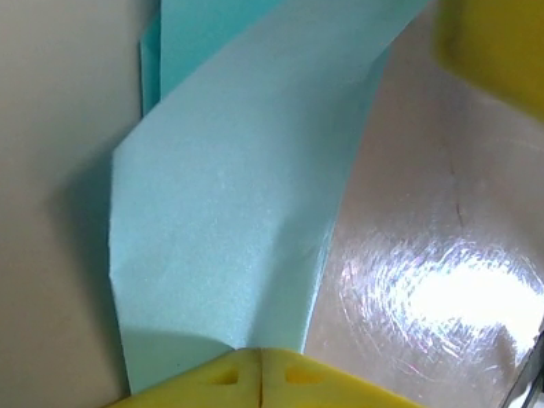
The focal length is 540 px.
how far between the spot at pixel x=165, y=245 and the paper at pixel x=224, y=219
Answer: 0.4 inches
How far does the paper at pixel x=224, y=219 lie from the point of view of this shot?
Answer: 3.3 inches
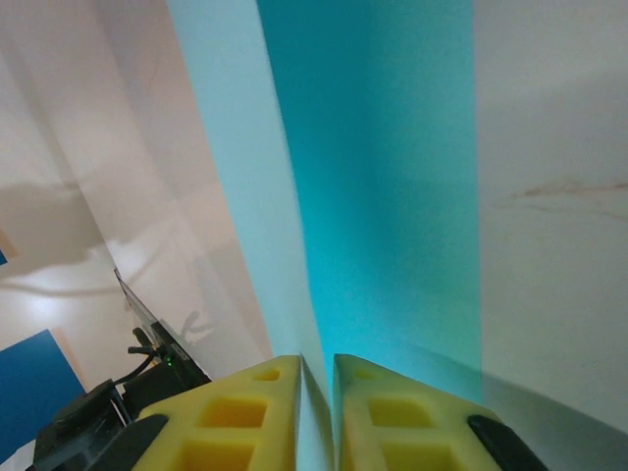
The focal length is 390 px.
how far between the spot at pixel x=590, y=84 and the sheet at pixel x=383, y=196
Answer: 1.7 inches
How far does the spot at pixel x=194, y=163 lie from the point of view of this shot?
Answer: 6.6 inches
